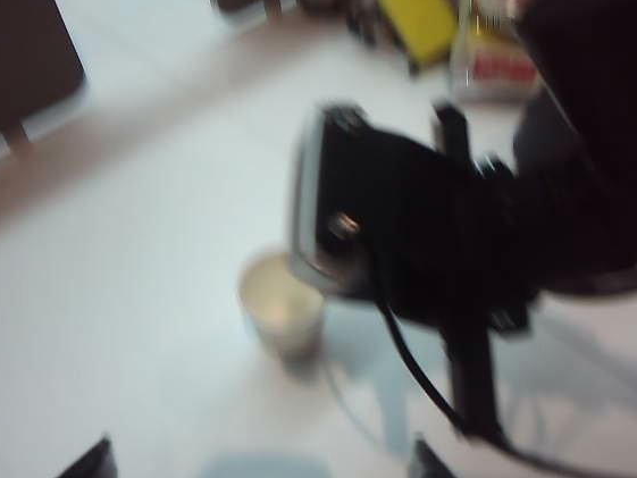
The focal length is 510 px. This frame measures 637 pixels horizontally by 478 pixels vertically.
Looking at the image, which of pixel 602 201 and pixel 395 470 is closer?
pixel 602 201

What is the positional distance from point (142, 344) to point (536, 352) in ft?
1.095

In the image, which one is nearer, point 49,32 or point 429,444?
point 429,444

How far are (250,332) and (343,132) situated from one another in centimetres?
29.6

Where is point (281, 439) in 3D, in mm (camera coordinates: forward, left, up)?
(391, 29, -154)

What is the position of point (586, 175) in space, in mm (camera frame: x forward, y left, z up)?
(188, -96, 23)

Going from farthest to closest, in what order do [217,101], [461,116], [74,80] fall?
[217,101]
[74,80]
[461,116]

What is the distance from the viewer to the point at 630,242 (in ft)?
0.590

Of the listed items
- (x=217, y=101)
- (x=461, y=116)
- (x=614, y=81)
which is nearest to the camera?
(x=614, y=81)

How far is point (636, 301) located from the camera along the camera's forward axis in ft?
1.520

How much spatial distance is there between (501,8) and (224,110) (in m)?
0.340

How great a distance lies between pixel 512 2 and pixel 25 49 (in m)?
0.526

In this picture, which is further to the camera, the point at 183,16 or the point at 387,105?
the point at 183,16

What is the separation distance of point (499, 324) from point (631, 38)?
121 mm

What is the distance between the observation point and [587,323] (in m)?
0.451

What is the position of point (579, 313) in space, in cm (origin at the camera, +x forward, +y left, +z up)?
(45.6, -22.9, -6.6)

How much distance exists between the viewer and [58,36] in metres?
0.540

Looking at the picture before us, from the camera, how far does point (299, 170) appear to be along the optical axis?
17.8 centimetres

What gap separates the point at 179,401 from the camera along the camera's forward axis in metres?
0.409

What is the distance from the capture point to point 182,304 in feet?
1.519

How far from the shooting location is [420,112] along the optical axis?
624mm

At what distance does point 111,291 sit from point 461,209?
36.1 centimetres

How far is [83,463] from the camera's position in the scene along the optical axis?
0.086 m
